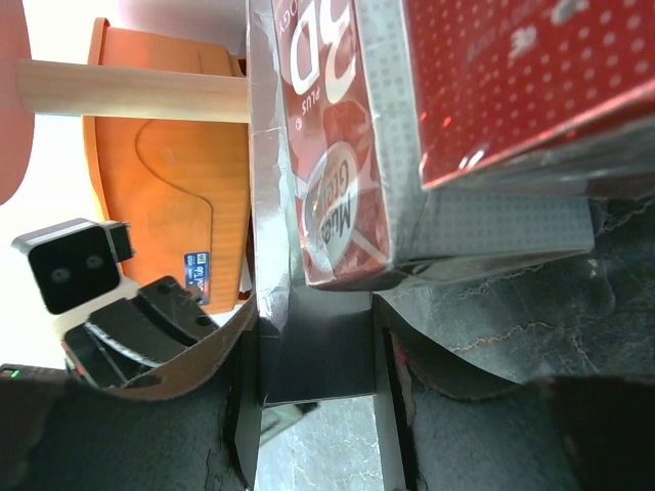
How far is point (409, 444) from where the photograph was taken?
75 mm

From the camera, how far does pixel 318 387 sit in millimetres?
117

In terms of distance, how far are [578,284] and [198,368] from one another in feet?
0.32

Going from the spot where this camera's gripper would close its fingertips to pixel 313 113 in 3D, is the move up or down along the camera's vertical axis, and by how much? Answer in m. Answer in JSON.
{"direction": "up", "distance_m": 0.052}

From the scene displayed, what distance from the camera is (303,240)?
10.5 cm

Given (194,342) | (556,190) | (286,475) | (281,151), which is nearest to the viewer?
(556,190)

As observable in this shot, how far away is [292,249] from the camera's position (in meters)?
0.12

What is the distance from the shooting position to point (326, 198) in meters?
0.09

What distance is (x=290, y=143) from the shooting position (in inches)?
4.34

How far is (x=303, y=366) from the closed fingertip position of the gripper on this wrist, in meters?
0.04

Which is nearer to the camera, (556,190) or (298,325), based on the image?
(556,190)

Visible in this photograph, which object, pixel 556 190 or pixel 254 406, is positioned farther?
pixel 254 406

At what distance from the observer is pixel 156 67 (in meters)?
0.40

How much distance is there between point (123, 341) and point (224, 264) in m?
0.32

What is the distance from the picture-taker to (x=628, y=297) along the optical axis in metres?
0.10

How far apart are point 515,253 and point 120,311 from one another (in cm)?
19.9

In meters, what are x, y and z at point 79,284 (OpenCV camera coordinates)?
(-0.137, 0.021, 0.220)

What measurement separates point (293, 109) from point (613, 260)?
90mm

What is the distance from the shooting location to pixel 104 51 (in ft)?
1.28

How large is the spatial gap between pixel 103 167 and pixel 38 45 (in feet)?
1.10

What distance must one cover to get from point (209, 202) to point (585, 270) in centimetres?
36.5

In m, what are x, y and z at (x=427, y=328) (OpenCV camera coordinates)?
(0.044, 0.036, 0.175)

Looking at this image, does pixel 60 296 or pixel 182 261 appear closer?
pixel 60 296

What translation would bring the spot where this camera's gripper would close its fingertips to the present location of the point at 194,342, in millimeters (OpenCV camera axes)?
(-63, 27, 48)

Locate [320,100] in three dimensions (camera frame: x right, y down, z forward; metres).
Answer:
(-0.001, -0.032, 0.088)

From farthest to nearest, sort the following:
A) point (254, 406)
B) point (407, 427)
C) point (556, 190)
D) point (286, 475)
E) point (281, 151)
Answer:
point (286, 475), point (281, 151), point (254, 406), point (407, 427), point (556, 190)

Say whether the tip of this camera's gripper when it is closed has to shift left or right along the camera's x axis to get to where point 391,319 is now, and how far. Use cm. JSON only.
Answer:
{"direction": "right", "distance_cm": 2.0}
